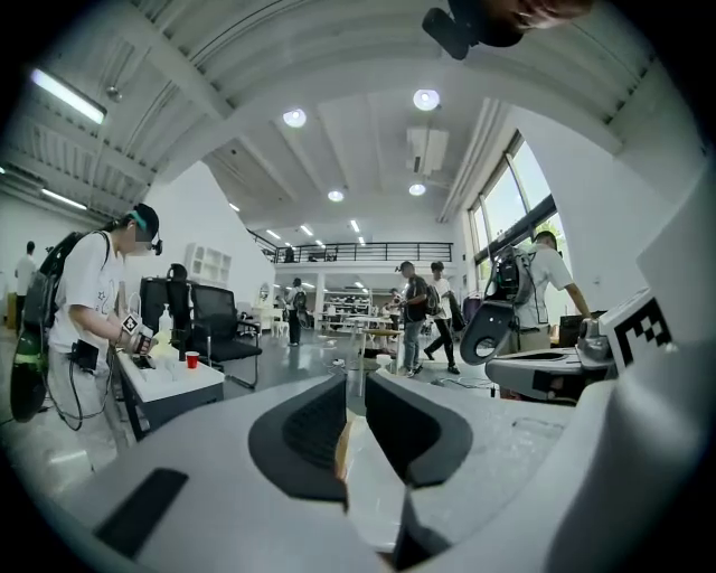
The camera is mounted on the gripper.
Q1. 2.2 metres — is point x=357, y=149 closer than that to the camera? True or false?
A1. False.

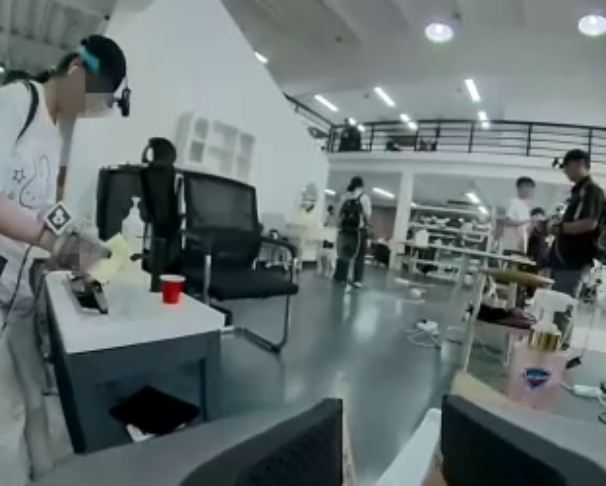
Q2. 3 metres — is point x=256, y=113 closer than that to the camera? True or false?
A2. False.

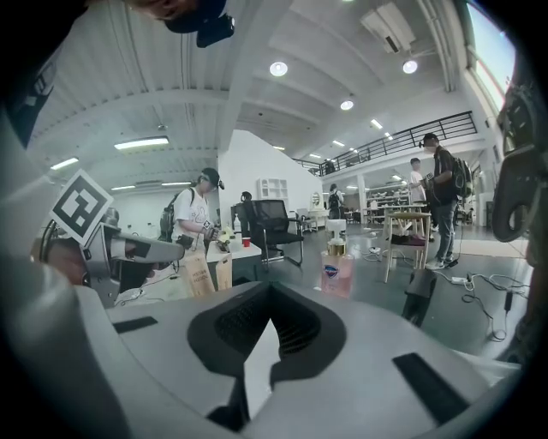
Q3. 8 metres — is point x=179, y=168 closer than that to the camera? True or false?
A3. True.

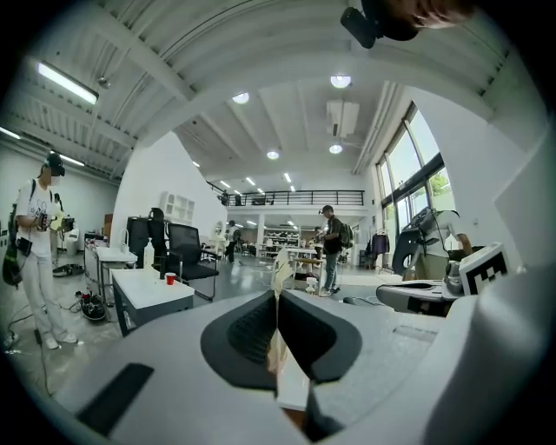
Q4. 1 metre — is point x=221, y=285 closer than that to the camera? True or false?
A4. False.

